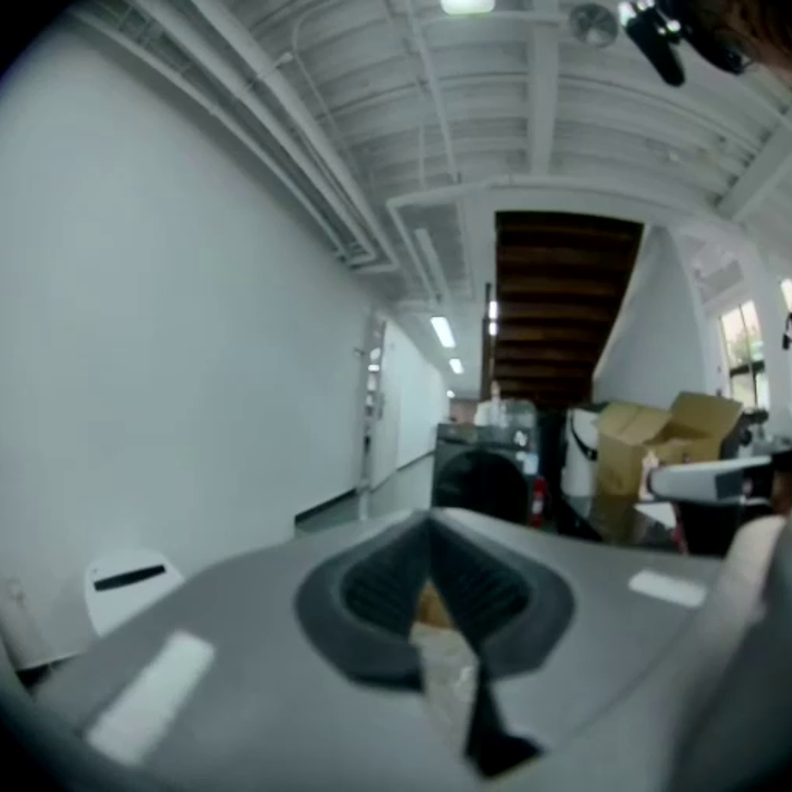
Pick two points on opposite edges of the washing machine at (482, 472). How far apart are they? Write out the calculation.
Actual size ~ 58.8 cm
Edges: (433, 468), (538, 477)
Size in the image = sqrt((538 - 433)**2 + (477 - 468)**2) = 105 px
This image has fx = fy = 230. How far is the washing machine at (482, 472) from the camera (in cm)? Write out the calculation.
Depth = focal length * actual size / size in the image = 230 * 58.8 / 105 = 128.8 cm
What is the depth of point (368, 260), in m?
1.904
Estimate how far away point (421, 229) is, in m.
1.565
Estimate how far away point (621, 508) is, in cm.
83.7
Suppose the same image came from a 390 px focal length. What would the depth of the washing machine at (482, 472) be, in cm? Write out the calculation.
Depth = focal length * actual size / size in the image = 390 * 58.8 / 105 = 218.4 cm
